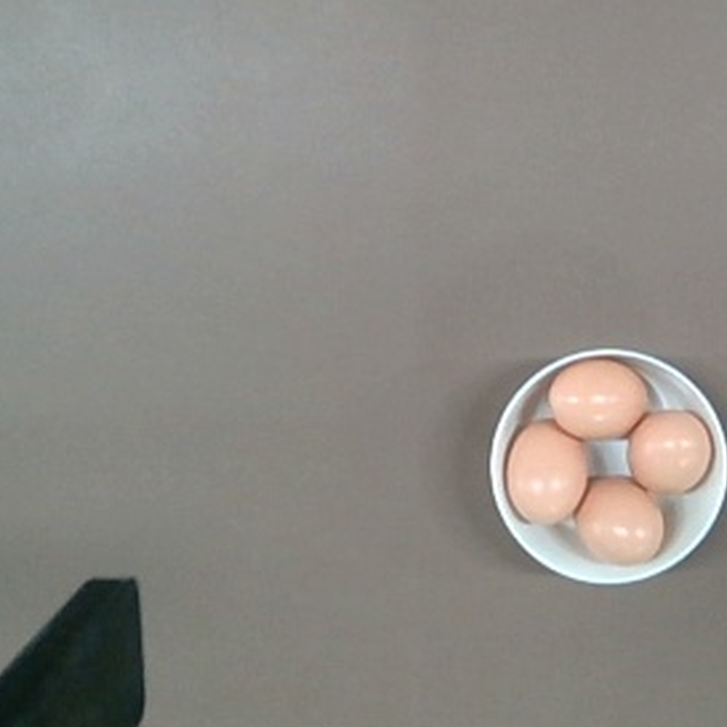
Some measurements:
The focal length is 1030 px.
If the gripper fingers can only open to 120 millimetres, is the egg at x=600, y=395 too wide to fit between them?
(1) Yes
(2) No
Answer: 2
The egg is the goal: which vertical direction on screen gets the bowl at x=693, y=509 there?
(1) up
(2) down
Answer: 1
